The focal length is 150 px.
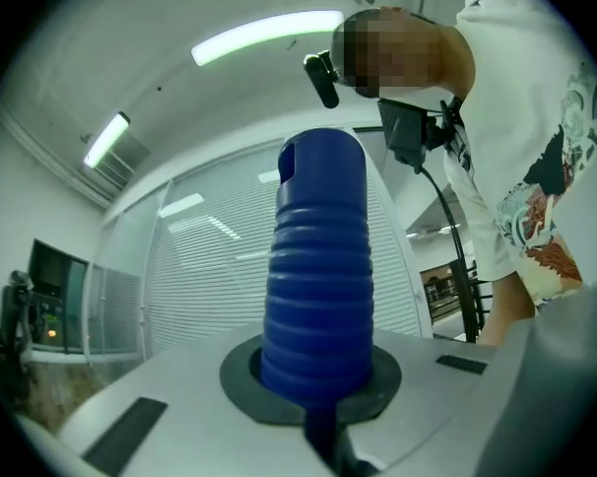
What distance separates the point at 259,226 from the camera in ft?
2.763

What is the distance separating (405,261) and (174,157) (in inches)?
96.58

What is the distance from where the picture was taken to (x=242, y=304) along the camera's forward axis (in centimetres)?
69.2

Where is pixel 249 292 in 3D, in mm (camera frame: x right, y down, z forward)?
(-248, 273, 711)

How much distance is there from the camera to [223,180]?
1.062 meters

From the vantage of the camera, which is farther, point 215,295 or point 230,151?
point 230,151

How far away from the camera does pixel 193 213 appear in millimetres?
996

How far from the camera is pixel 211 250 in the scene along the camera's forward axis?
0.842 meters

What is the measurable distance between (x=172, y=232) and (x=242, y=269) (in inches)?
29.78

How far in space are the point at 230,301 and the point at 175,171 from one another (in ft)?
4.999

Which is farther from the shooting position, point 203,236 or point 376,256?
point 203,236

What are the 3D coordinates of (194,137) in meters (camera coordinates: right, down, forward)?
(-1.298, -1.268, 1.439)

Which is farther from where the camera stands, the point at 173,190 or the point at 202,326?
the point at 173,190

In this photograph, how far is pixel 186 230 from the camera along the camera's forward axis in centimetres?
94.9

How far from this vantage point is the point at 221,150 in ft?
3.878

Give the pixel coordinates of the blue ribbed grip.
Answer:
(317, 274)

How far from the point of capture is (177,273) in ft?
2.713

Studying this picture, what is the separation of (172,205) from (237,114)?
4.074 ft
